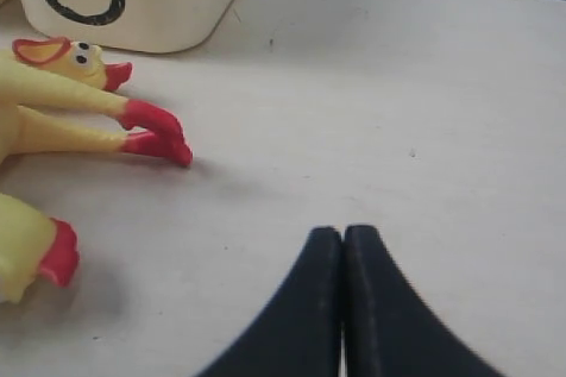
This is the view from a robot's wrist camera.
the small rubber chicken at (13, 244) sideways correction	Left 153 mm
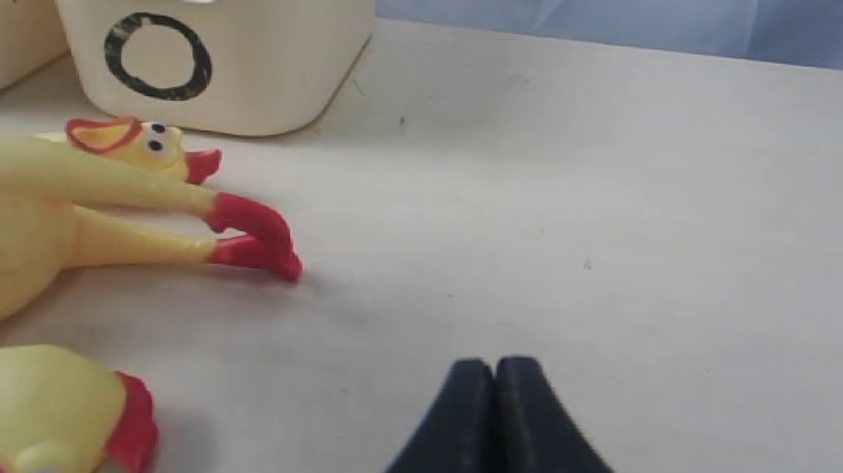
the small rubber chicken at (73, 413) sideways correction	Left 147 mm
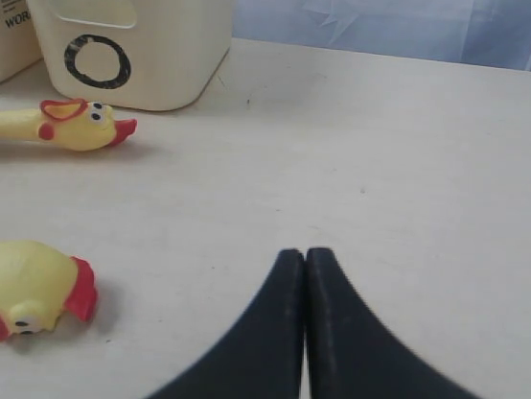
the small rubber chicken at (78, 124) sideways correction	Left 185 mm
